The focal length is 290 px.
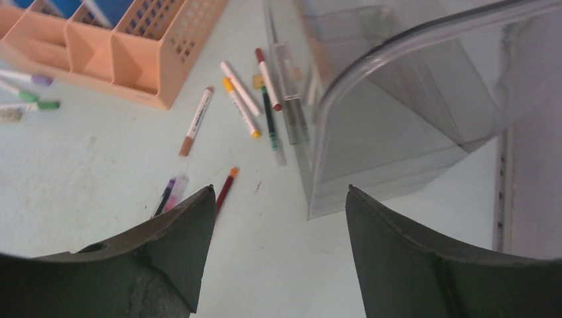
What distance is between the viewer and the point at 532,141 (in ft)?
1.344

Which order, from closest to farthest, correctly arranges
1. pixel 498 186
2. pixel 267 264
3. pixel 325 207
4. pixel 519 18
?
pixel 519 18 < pixel 325 207 < pixel 267 264 < pixel 498 186

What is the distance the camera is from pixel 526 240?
1.234 ft

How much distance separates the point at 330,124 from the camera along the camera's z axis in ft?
0.458

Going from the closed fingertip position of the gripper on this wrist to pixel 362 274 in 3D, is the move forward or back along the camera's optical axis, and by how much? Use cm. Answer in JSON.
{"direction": "back", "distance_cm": 3.3}

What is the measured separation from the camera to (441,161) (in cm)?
27.8

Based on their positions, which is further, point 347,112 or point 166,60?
point 166,60

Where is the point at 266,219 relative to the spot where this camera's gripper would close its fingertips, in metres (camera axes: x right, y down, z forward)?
(-0.022, 0.066, 0.244)

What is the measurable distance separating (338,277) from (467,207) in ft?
0.657

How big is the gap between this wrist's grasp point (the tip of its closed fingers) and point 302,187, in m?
0.260

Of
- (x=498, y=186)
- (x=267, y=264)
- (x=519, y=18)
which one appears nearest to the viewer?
(x=519, y=18)

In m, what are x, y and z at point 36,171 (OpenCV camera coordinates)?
(-0.384, 0.019, 0.440)

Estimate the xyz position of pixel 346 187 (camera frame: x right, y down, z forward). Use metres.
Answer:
(0.061, 0.028, 0.278)

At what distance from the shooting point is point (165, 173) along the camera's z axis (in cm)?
42.7

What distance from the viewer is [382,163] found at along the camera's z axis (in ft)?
0.787

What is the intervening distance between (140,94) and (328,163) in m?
0.367

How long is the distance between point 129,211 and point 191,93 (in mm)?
208

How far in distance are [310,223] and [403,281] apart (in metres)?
0.314

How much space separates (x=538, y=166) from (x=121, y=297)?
0.506 meters

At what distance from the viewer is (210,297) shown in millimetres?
361

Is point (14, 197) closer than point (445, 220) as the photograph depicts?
No

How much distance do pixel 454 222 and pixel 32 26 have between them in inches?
27.63

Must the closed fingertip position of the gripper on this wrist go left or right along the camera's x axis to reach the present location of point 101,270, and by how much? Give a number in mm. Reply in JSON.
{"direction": "left", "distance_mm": 33}

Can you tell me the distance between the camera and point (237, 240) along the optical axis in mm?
385

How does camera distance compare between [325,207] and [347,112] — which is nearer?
[347,112]

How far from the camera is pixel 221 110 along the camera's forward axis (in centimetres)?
46.2

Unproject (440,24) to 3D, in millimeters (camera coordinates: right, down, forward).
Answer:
(54, -47, 97)
